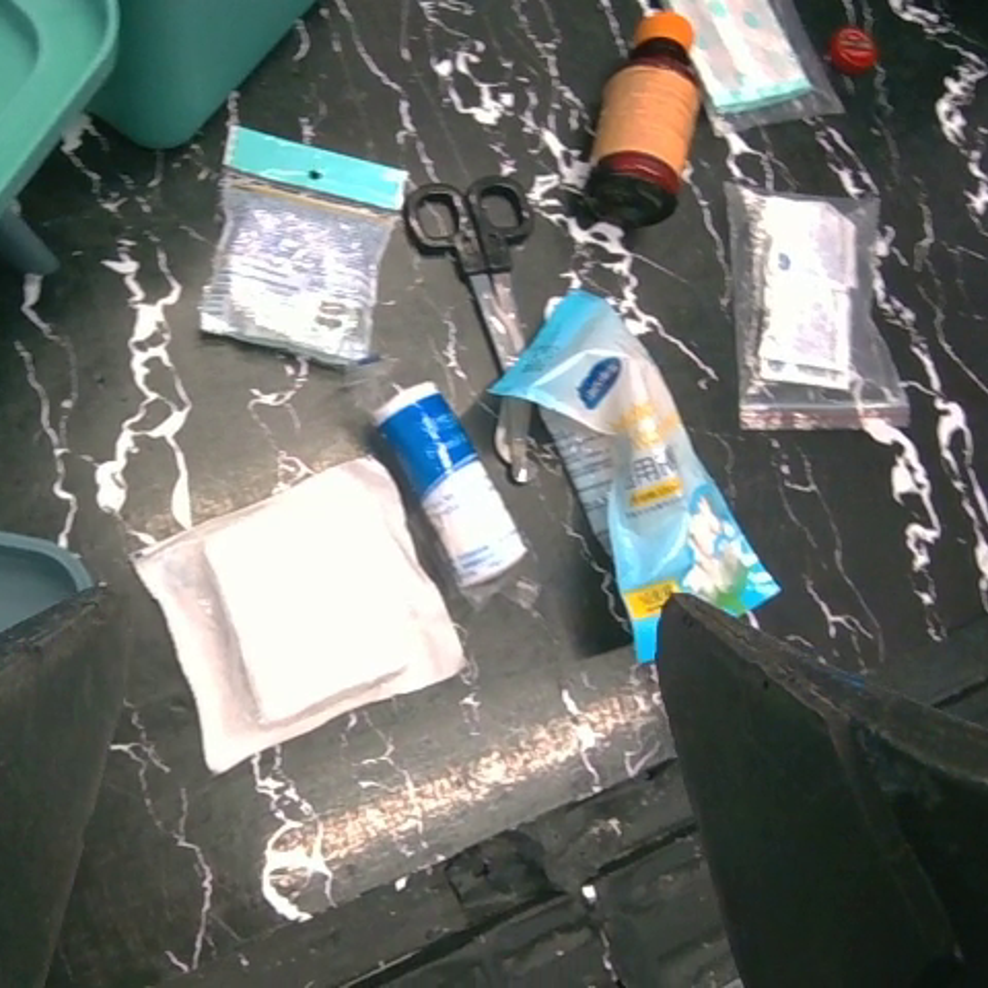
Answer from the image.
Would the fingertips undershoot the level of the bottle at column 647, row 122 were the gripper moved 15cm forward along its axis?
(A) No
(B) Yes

(B) Yes

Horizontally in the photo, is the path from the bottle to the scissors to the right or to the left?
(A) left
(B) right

(A) left

